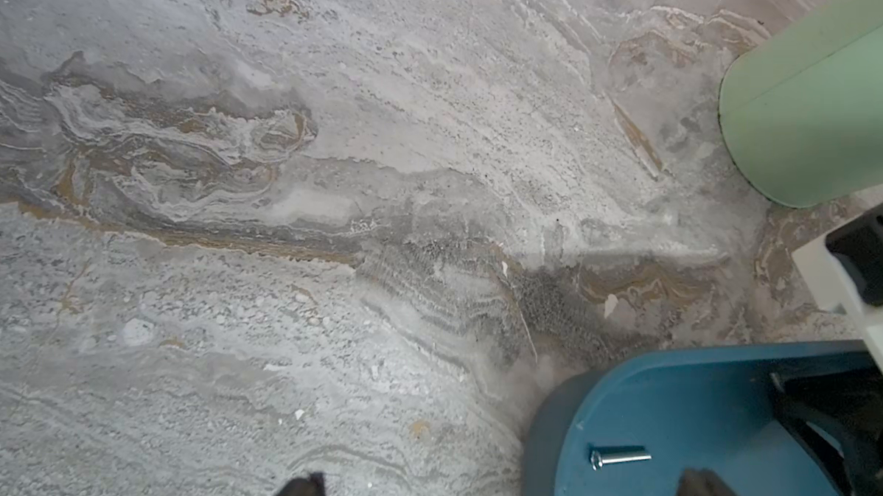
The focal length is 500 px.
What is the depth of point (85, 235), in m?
0.198
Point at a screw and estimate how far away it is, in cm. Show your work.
Location: (624, 452)
Edges: (590, 459), (650, 454)
Apparent span = √((650 - 590)² + (459 - 454)²) = 60 px
Real span ≈ 3.0 cm
Distance from the camera = focal length × real span / apparent span = 500 × 3.0 / 60 = 25.0 cm
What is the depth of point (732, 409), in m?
0.261
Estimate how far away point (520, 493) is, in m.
0.229
